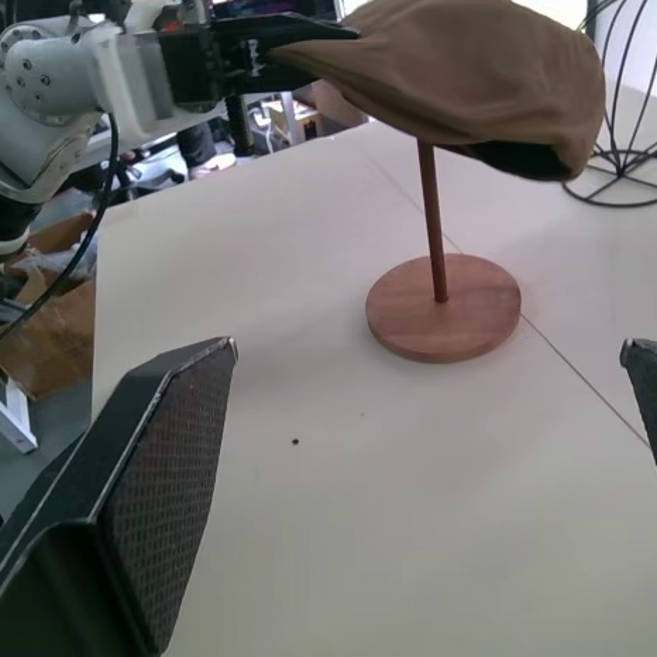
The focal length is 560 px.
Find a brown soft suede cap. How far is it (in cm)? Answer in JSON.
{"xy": [461, 68], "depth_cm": 34.0}
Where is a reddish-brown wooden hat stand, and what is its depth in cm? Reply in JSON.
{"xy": [443, 308], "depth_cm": 51.9}
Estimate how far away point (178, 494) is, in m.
0.074
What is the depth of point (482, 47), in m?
0.341
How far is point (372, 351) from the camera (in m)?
0.505
